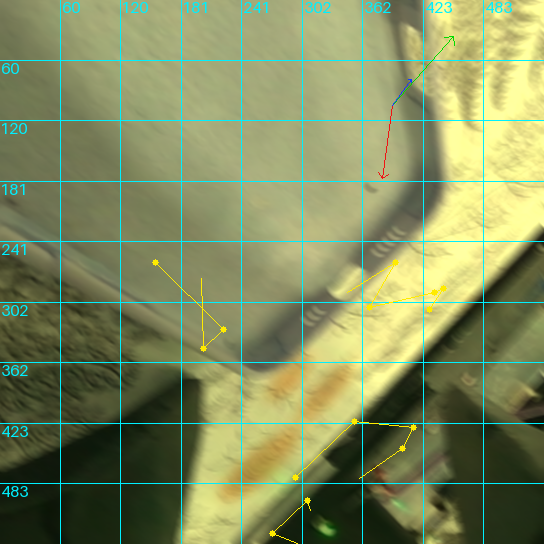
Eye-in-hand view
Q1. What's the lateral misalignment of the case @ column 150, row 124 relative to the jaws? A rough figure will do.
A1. 26 mm left

